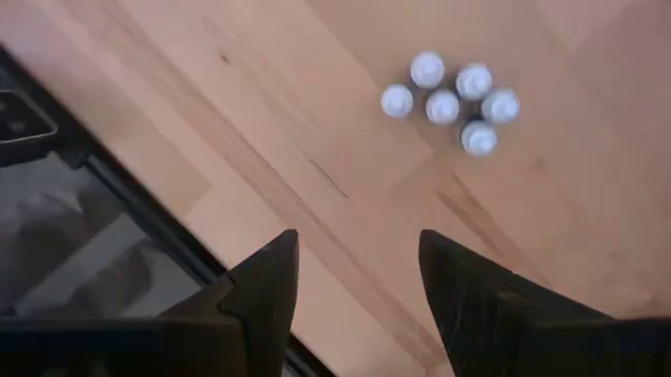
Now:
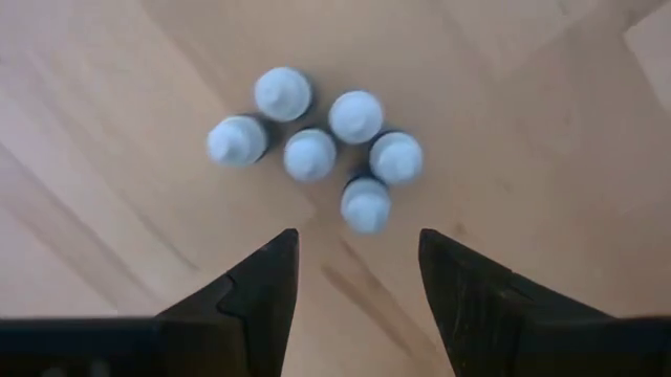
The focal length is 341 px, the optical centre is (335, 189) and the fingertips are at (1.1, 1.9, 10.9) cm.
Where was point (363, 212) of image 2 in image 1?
[478, 141]
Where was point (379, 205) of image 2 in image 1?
[489, 136]
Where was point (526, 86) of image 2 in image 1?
[593, 55]
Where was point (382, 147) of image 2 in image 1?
[493, 99]
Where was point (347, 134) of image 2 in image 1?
[471, 92]
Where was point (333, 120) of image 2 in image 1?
[459, 85]
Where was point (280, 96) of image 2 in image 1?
[430, 70]
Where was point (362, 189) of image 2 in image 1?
[475, 127]
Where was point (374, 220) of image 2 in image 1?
[486, 146]
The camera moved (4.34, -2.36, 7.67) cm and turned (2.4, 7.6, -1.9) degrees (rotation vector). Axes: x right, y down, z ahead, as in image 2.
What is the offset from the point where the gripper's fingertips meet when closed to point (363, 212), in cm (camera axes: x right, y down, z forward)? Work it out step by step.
In image 1: (478, 141)
Lens distortion: small
Corrected for the turn = (478, 141) rotated by (-2.4, -7.6, 1.9) degrees = (428, 161)
Parallax in x = 428 - 363 = 65 px
Pixels from centre = 428 - 335 = 93 px
Depth = (focal length * move right - pixels from centre * move ahead) / parallax = (341 * 4.34 - 93 * 7.67) / 65 = (1479.94 - 713.31) / 65 = 766.63 / 65 = 11.8 cm
Right of the camera = (x - centre x) * depth / focal length = (363 - 335) * 11.8 / 341 = 1.0 cm
Down from the camera = (y - centre y) * depth / focal length = (212 - 189) * 11.8 / 341 = 0.8 cm
From the fingertips = (right, down, depth) - fingertips = (1.0, 0.8, 11.8) - (1.1, 1.9, 10.9) = (-0.1, -1.1, 0.9) cm
Is that point where the fingertips would close? maybe
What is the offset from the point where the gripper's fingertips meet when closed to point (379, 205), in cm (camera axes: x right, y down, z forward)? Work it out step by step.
In image 1: (489, 136)
Lens distortion: small
Corrected for the turn = (489, 136) rotated by (-2.4, -7.6, 1.9) degrees = (438, 157)
Parallax in x = 438 - 379 = 59 px
Pixels from centre = 438 - 335 = 103 px
Depth = (focal length * move right - pixels from centre * move ahead) / parallax = (341 * 4.34 - 103 * 7.67) / 59 = (1479.94 - 790.01) / 59 = 689.93 / 59 = 11.7 cm
Right of the camera = (x - centre x) * depth / focal length = (379 - 335) * 11.7 / 341 = 1.5 cm
Down from the camera = (y - centre y) * depth / focal length = (205 - 189) * 11.7 / 341 = 0.5 cm
From the fingertips = (right, down, depth) - fingertips = (1.5, 0.5, 11.7) - (1.1, 1.9, 10.9) = (0.4, -1.4, 0.8) cm
Is that point where the fingertips would close? maybe
